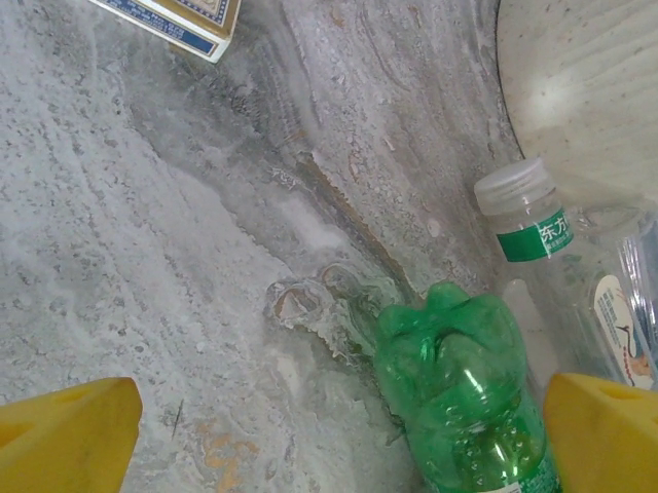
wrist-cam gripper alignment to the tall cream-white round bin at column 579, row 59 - Right: 0.142 meters; up: 0.070 meters.
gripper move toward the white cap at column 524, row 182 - Right: 0.098 meters; up: 0.011 meters; forward: 0.139 meters.
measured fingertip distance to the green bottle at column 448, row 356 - 0.077 meters.
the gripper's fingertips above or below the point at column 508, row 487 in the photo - Above.
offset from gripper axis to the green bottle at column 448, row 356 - Right: 0.043 meters; down: 0.034 meters.
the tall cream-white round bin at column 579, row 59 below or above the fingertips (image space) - Above.
